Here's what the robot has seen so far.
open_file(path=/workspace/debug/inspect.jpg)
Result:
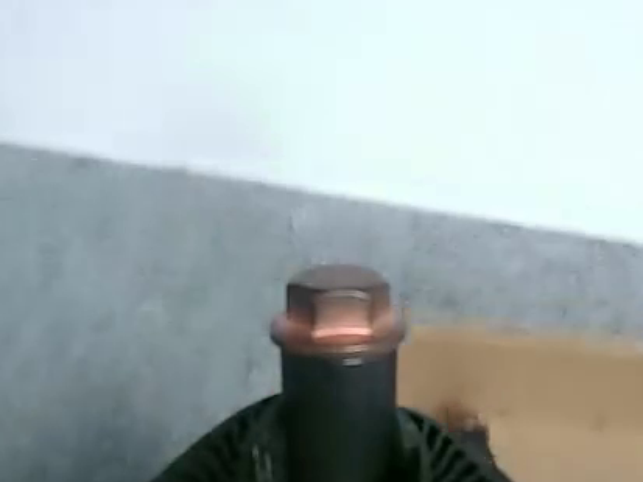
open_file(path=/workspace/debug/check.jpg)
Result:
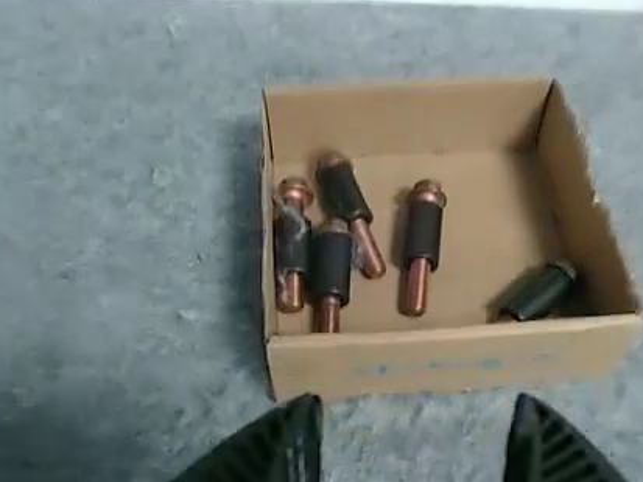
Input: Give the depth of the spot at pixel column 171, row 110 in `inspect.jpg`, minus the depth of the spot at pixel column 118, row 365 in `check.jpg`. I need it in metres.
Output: 0.111 metres
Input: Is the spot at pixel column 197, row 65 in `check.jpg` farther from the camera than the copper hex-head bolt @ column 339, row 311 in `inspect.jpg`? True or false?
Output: True
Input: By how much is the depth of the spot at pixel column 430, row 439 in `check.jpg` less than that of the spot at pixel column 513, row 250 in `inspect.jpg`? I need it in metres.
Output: 0.111 metres
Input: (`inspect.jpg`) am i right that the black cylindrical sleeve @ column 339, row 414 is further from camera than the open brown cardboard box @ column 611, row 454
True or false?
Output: False
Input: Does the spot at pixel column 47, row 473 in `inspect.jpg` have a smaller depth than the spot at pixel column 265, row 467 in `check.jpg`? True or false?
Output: False
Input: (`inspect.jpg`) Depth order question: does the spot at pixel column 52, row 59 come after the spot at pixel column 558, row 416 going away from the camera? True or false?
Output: True
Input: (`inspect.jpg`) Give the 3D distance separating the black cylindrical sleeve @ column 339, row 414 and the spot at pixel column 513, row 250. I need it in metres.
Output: About 0.324 metres
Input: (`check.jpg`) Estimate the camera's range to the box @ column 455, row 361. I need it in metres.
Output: About 0.294 metres
